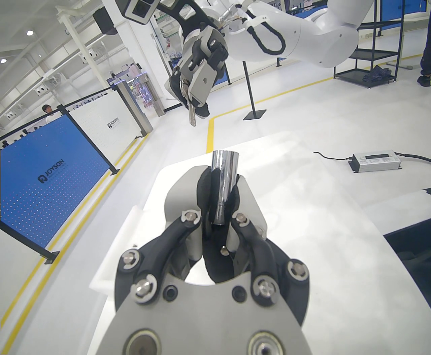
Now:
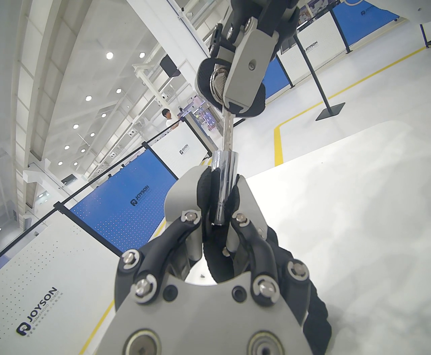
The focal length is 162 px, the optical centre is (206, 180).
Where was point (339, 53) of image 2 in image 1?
[271, 65]
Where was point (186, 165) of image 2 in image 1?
[114, 141]
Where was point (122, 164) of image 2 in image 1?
[24, 129]
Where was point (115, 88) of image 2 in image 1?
[25, 29]
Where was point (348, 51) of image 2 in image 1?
[277, 65]
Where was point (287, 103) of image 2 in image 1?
[223, 98]
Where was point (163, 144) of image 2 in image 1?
[86, 112]
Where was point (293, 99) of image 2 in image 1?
[228, 96]
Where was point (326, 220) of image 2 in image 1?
hidden
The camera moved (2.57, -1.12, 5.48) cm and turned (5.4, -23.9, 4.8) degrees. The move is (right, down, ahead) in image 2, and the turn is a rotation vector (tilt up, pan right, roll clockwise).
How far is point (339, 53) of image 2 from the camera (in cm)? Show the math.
In image 1: (271, 65)
Lens distortion: too large to triangulate
Depth by eye ≈ 357.4 cm
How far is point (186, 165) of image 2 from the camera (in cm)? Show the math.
In image 1: (114, 141)
Lens distortion: small
Corrected for the turn = (114, 141) rotated by (-5.4, 23.9, -4.8) degrees = (189, 165)
Parallax in x = 189 - 186 = 3 px, too small to triangulate
Depth by eye ≈ 336.9 cm
